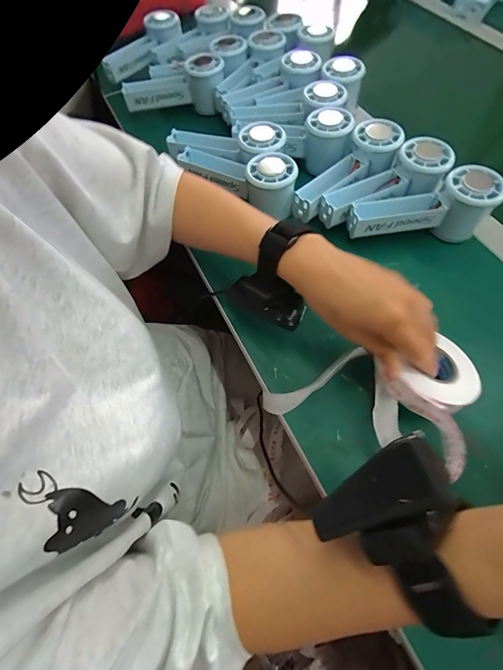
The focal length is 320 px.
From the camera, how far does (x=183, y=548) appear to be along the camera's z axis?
0.21m

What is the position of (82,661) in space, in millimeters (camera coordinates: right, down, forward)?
(-73, 141, 138)

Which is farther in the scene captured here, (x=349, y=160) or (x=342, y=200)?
(x=349, y=160)

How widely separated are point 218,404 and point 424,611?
0.33 metres

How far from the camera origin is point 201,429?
0.40 metres

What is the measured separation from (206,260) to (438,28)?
28.77 inches

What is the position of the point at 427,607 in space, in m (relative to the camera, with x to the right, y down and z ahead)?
(0.081, 0.126, 0.147)

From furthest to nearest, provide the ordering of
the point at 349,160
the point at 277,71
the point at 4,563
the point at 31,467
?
1. the point at 277,71
2. the point at 349,160
3. the point at 31,467
4. the point at 4,563

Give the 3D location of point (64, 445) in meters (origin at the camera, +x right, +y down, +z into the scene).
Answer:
(-0.110, 0.065, 0.190)

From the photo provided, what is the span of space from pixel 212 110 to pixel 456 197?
0.37 meters

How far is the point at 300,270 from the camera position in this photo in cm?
26.0

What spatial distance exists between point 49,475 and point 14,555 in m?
0.04

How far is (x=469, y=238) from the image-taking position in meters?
0.37

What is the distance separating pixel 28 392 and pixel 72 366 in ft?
0.12

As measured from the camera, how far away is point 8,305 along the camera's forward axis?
175 millimetres

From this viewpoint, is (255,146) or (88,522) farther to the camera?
(255,146)

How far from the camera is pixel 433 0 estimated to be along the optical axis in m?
0.65

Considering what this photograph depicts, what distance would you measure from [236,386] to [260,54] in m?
0.50

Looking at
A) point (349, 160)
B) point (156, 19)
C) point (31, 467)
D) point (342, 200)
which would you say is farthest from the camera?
point (156, 19)

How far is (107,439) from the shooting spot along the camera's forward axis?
0.21 m

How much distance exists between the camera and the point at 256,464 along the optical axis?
43.1 centimetres

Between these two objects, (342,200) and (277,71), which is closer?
(342,200)

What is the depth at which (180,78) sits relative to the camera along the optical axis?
485mm
